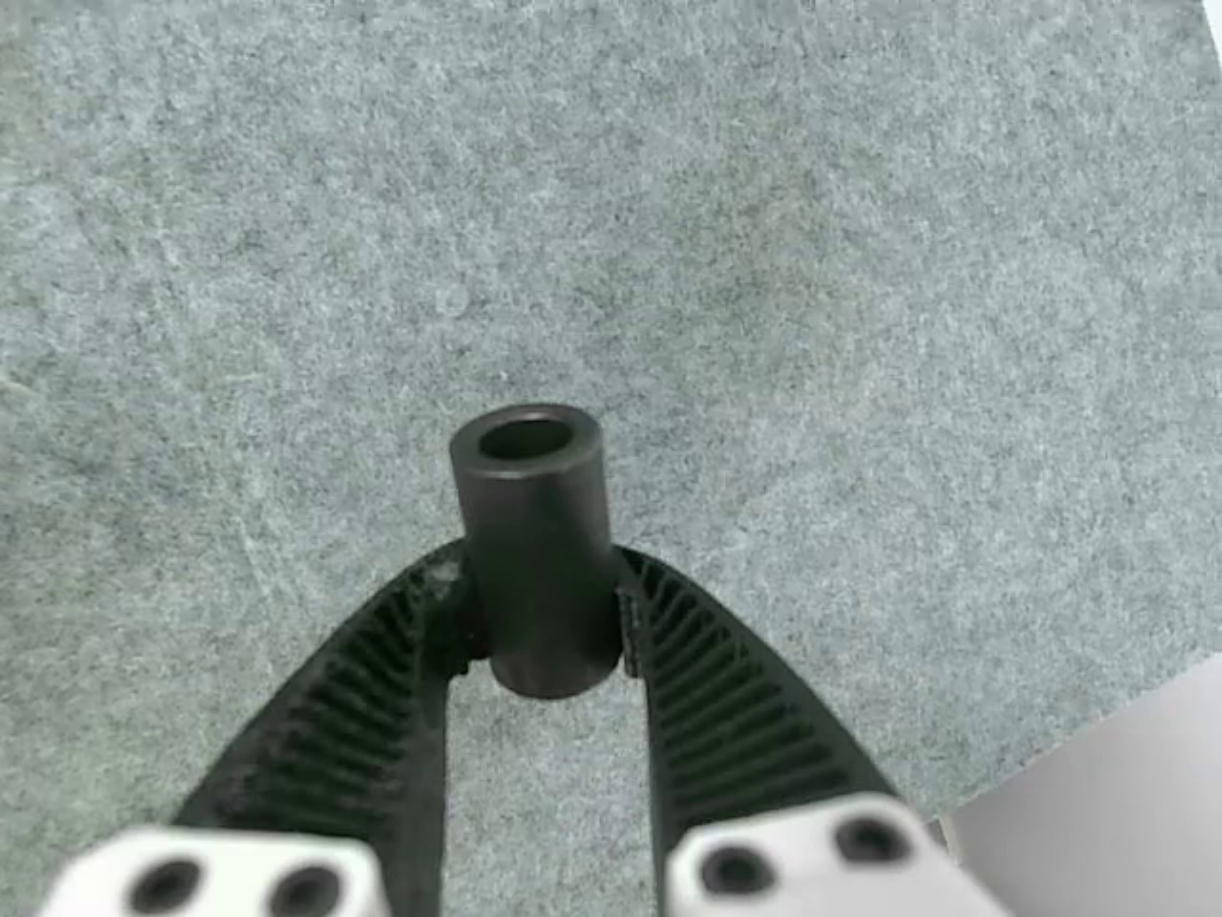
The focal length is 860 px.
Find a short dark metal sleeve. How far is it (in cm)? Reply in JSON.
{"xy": [516, 530], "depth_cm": 11.4}
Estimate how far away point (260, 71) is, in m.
0.24
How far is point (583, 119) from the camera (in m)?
0.27
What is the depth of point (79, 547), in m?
0.23
